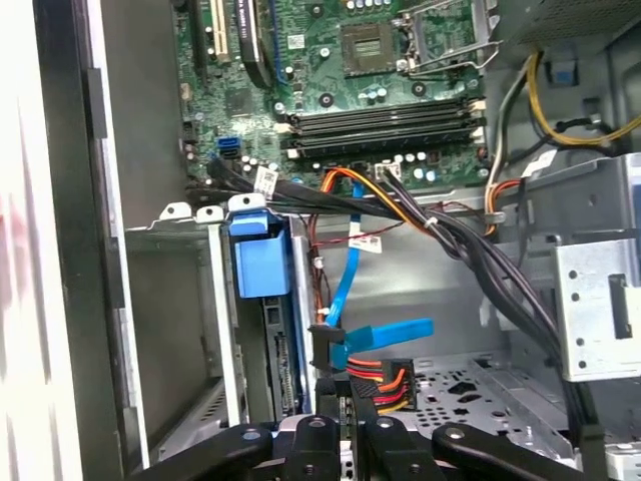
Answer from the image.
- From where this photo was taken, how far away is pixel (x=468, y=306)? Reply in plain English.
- Pixel (x=468, y=306) is at a depth of 334 mm.
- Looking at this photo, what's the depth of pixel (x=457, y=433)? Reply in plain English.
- The distance between the lens and pixel (x=457, y=433) is 107 mm.
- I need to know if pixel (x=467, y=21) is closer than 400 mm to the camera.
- Yes.
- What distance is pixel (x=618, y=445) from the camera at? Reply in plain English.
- Seen from the camera, pixel (x=618, y=445) lies at a depth of 175 mm.
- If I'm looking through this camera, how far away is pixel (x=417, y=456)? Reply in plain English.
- Pixel (x=417, y=456) appears at a camera distance of 94 mm.
